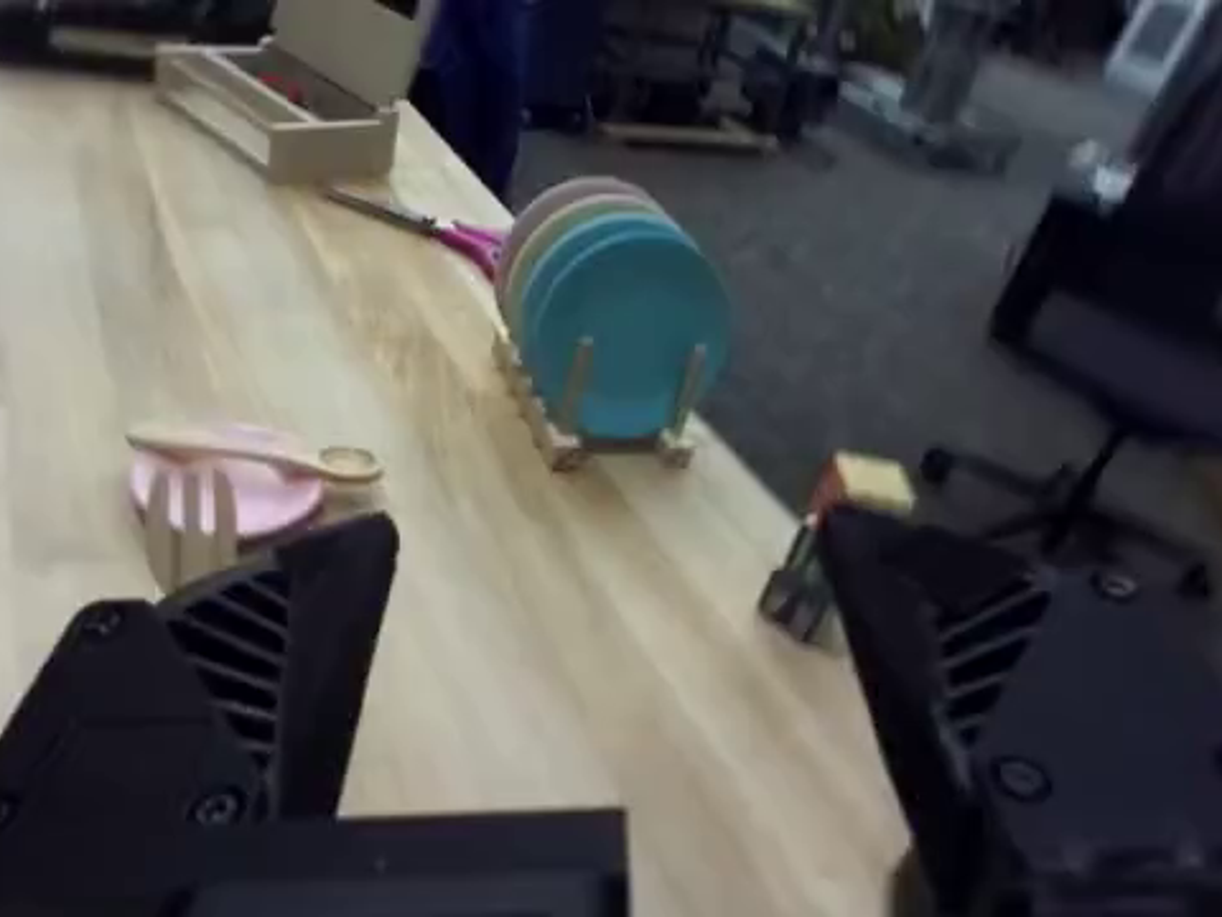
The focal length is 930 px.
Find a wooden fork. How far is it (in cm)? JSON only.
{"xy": [189, 551], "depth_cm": 35.1}
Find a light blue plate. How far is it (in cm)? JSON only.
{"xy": [635, 296], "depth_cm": 47.5}
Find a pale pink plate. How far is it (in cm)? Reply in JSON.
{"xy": [278, 497], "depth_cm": 41.5}
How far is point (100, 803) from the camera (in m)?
0.12
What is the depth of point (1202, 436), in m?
1.61
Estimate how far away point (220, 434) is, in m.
0.43
